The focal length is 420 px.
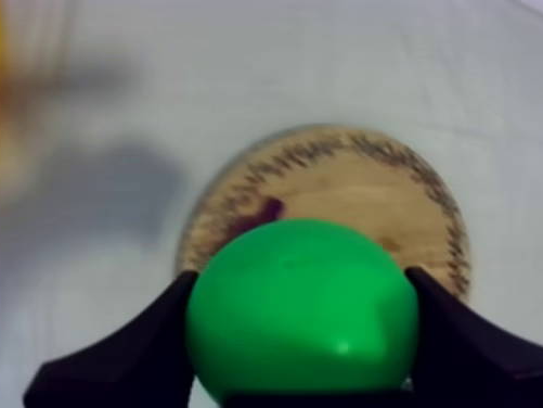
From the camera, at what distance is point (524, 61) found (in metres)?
0.509

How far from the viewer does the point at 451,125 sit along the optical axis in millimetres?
464

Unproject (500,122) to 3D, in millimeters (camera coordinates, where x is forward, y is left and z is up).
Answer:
(485, -299, 109)

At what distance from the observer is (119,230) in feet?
1.244

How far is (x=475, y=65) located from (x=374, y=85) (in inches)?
6.50

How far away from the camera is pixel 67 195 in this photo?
0.367 meters

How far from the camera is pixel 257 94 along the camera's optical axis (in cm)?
41.0

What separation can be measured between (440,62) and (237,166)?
11.25 inches

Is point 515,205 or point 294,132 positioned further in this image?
point 515,205

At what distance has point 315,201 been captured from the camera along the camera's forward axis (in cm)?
40.8

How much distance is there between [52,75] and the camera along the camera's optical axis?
36.1 centimetres

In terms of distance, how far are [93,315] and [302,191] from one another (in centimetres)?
23.8

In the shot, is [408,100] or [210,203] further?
[408,100]

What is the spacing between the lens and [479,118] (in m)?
0.477

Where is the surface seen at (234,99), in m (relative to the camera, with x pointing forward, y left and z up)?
(0.405, 0.037, 0.103)

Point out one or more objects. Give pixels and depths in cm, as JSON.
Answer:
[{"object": "green pear", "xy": [300, 327], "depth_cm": 9.7}]

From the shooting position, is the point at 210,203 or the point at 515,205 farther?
the point at 515,205

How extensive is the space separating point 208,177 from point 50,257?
0.175 meters
